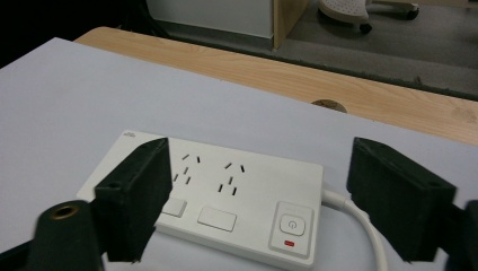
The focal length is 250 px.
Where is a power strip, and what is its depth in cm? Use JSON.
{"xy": [241, 208], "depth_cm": 19.6}
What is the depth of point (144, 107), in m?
0.326
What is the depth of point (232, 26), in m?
1.495
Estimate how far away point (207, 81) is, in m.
0.348
